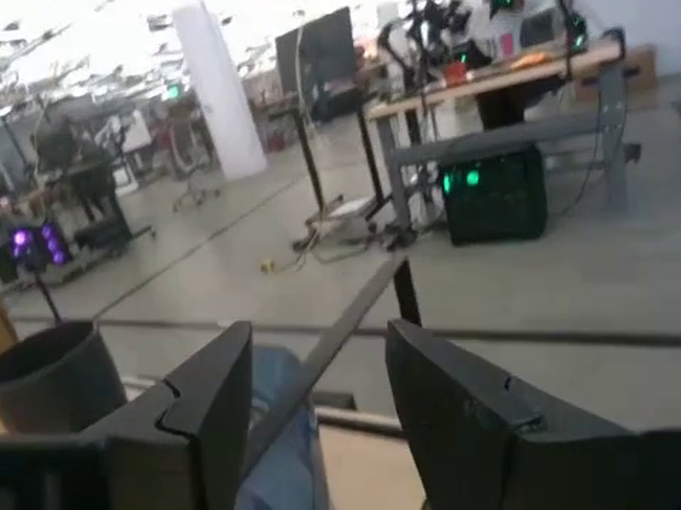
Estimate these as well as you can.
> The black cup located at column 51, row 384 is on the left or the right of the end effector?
left
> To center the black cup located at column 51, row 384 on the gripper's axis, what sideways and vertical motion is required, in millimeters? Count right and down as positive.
-142, 109
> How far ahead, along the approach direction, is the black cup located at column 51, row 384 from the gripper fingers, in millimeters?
130
